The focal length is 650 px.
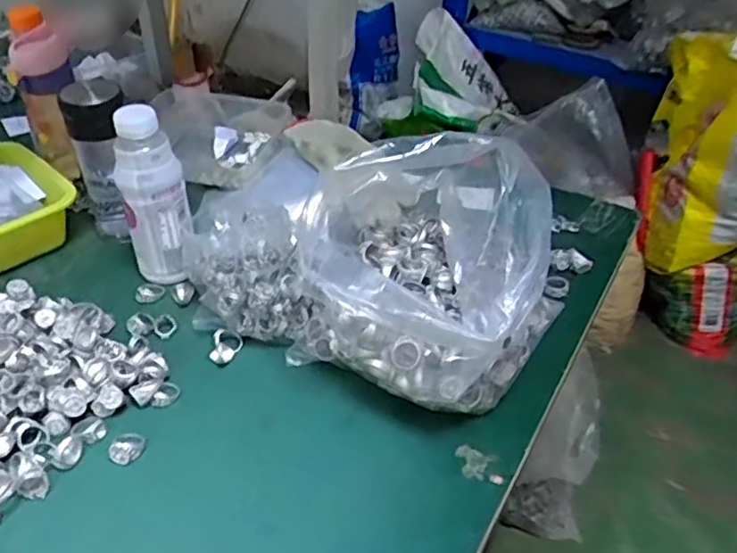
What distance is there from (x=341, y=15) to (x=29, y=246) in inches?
19.27

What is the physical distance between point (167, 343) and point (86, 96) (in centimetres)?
28.4

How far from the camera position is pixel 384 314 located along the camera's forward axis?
20.39 inches

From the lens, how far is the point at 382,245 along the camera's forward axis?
2.133ft

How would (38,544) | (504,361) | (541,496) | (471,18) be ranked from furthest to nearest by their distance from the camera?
(471,18)
(541,496)
(504,361)
(38,544)

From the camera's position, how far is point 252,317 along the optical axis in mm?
654

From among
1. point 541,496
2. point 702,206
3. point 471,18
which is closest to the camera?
point 541,496

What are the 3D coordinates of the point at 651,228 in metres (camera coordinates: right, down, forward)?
(0.692, -0.117, 1.590)

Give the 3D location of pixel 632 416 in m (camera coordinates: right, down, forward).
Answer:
(0.615, 0.326, 1.519)

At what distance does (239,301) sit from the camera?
0.650m

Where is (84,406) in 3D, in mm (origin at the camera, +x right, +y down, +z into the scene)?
(-252, 115, 576)

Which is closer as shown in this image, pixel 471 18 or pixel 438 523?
pixel 438 523

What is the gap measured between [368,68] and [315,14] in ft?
5.286

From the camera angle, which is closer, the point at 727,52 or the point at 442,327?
the point at 442,327

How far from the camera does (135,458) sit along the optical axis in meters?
0.560

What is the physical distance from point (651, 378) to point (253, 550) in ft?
4.452

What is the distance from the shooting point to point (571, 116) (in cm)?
168.9

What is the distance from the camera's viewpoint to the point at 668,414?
5.039 feet

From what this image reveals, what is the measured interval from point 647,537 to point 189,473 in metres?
1.072

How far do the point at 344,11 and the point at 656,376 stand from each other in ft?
4.029

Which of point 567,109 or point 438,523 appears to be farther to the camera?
point 567,109

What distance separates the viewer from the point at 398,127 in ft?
6.096

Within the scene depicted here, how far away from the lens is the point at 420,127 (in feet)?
6.086
